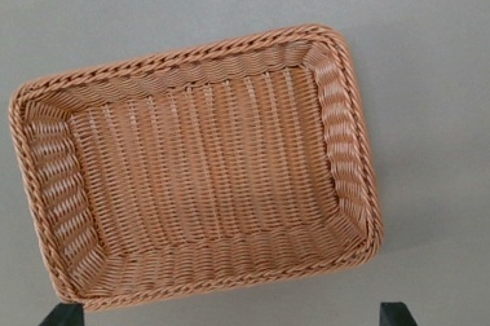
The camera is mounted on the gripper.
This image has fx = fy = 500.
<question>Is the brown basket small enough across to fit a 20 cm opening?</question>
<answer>No.</answer>
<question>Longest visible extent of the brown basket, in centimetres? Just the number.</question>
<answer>33.9</answer>
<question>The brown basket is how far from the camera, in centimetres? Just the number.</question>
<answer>54.9</answer>
